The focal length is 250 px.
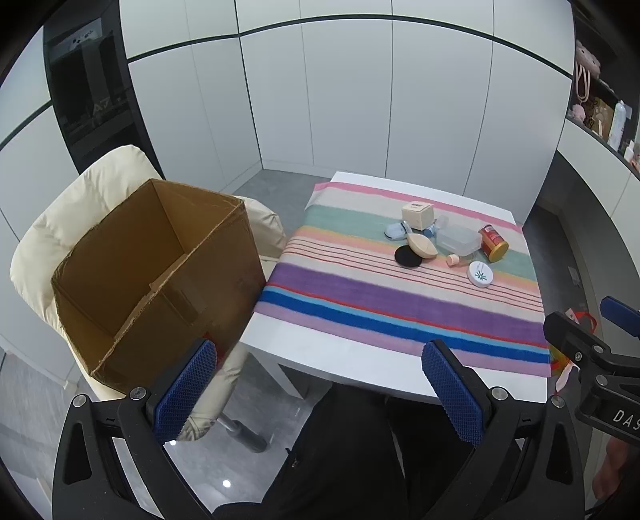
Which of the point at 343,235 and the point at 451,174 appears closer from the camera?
the point at 343,235

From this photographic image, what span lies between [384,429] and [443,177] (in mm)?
1280

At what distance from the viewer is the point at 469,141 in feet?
3.04

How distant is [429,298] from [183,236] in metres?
0.52

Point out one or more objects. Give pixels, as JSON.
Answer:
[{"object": "cream chair", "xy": [59, 225]}]

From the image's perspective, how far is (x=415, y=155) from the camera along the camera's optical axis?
1135 millimetres

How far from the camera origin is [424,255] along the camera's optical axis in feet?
1.39

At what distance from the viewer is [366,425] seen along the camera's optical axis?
26.6 centimetres

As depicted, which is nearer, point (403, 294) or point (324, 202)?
point (403, 294)

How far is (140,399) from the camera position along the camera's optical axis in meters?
0.06

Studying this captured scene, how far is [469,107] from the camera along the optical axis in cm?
79.9

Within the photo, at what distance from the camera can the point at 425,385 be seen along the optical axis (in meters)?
0.30

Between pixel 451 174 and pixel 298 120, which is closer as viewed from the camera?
pixel 451 174

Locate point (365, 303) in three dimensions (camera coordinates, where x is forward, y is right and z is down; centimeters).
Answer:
(39.4, 7.6, 5.3)

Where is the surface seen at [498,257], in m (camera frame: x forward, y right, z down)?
(0.417, 0.379, -0.027)

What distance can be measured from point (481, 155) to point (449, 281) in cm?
99.4

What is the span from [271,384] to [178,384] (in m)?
0.75

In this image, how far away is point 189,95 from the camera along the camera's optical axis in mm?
882
